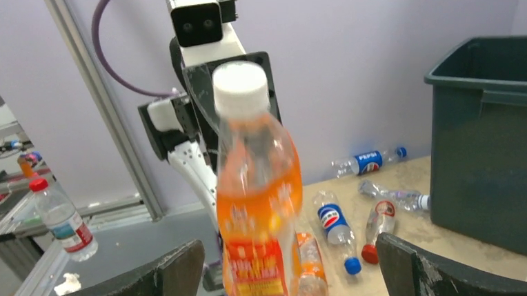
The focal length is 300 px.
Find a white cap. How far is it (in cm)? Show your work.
Position in the image: (239, 77)
Endpoints: (213, 92), (267, 87)
Size in the image = √((267 − 213)² + (92 − 87)²) = 54 px
True size ≈ 3.0 cm
Distance = focal length × true size ÷ size in the image = 300 × 3.0 ÷ 54 = 16.7 cm
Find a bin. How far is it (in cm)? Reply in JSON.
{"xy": [472, 81], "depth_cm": 45.2}
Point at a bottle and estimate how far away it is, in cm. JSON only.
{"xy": [62, 220], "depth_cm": 67.3}
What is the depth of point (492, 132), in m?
0.478
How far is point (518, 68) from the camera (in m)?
0.653
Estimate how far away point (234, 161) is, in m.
0.174
